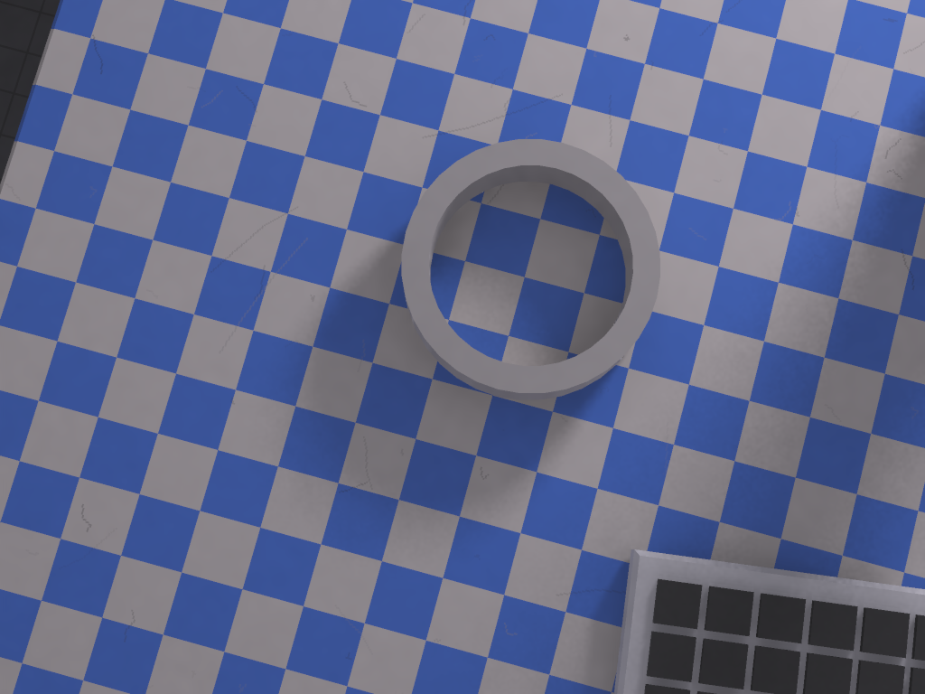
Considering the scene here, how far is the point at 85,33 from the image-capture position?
571 millimetres

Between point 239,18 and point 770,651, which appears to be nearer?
point 770,651

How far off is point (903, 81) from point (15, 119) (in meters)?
1.16

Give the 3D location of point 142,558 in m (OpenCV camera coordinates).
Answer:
(-0.121, 0.080, 0.543)

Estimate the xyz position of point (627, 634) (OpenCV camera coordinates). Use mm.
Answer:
(60, 105, 526)

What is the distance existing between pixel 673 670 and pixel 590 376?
11.1 cm

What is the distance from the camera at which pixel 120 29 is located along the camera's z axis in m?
0.57

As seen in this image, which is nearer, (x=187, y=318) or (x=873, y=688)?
(x=873, y=688)

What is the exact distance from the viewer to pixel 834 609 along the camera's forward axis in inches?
20.61

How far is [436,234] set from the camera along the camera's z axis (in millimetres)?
547

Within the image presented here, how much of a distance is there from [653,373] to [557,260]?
0.06 m

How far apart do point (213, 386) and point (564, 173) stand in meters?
0.16

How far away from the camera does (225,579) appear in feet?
1.78

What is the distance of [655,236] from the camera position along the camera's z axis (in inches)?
21.09

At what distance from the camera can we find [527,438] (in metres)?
0.55

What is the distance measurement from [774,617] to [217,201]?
0.864 ft

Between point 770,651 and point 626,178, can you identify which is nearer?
point 770,651

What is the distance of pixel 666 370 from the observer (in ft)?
1.81

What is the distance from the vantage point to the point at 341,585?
54.1 cm

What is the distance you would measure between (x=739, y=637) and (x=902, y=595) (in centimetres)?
6.2

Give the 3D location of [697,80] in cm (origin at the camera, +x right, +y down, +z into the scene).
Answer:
(9.3, -10.5, 56.9)
